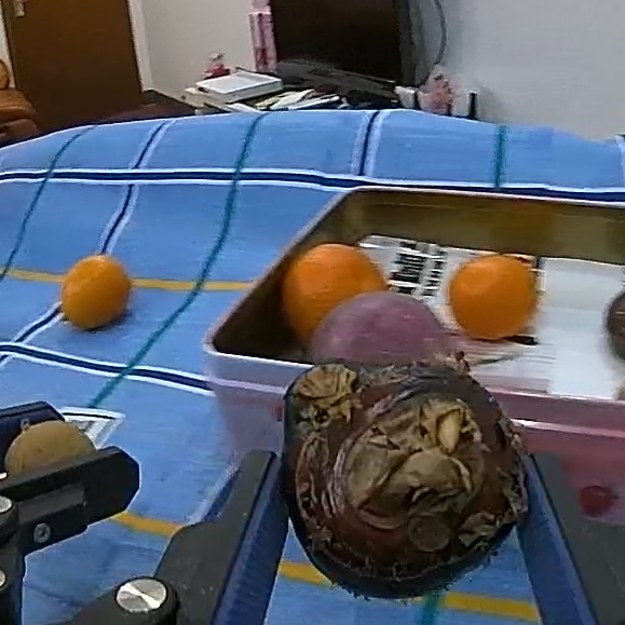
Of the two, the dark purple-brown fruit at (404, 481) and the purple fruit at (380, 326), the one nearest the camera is the dark purple-brown fruit.
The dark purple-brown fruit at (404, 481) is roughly 4 centimeters across.
